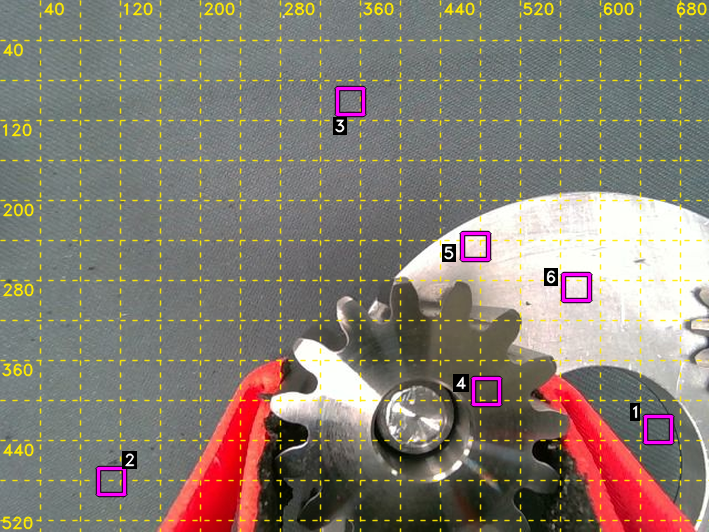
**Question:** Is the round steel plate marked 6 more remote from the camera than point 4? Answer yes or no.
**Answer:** Yes

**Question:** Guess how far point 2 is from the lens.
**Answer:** 10.9 centimeters

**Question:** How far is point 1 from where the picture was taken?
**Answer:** 11.4 centimeters

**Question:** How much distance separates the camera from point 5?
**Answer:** 11.0 centimeters

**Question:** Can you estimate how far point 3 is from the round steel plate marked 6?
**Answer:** 7.7 centimeters

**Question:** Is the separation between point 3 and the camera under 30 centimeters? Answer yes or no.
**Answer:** Yes

